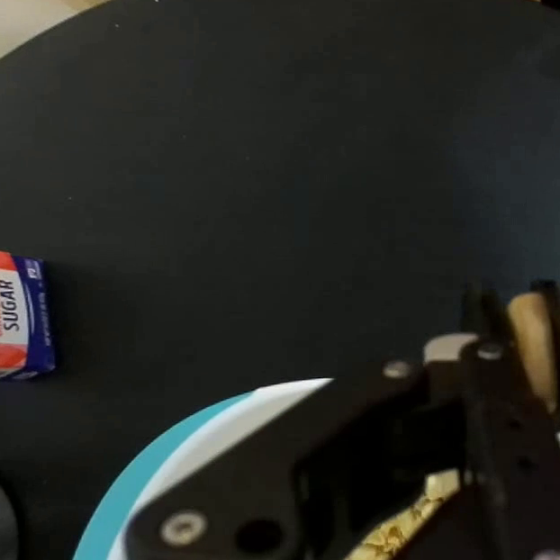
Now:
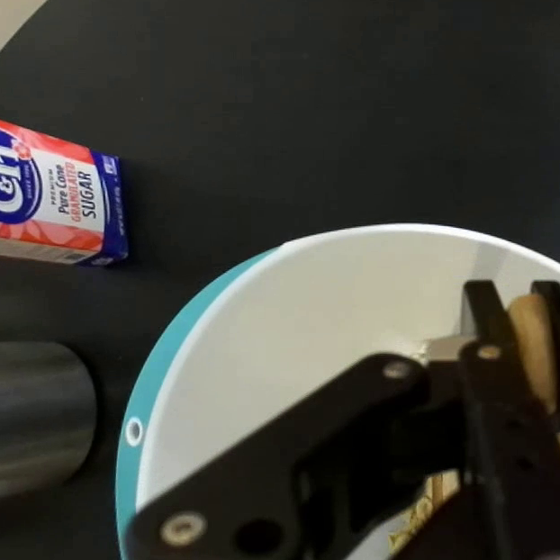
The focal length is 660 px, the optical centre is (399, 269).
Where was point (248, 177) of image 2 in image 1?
[188, 283]
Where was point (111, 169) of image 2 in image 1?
[34, 274]
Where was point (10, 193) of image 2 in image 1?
out of view
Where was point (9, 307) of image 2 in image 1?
out of view
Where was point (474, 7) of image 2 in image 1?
[420, 116]
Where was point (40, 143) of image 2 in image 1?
out of view
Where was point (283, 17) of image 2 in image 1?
[222, 118]
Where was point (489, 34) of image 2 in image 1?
[436, 143]
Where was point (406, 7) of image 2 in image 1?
[351, 113]
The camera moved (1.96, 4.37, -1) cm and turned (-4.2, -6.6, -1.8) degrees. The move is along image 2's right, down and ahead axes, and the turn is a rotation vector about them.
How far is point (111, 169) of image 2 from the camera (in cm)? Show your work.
In image 1: (34, 274)
Lens distortion: small
Without the rotation = (34, 274) rotated by (4.2, 6.6, 1.8) degrees = (128, 217)
Disparity in y = 217 - 169 = 48 px
Pixels from centre = 217 - 269 = -52 px
Depth = (focal length * move down - pixels from centre * move ahead) / disparity = (660 * 4.37 - (-52) * (-1)) / 48 = (2884.2 - 52) / 48 = 2832.2 / 48 = 59.0 cm
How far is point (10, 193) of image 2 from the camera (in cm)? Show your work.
In image 1: out of view, so can't triangulate
Depth by eye: about 49.6 cm
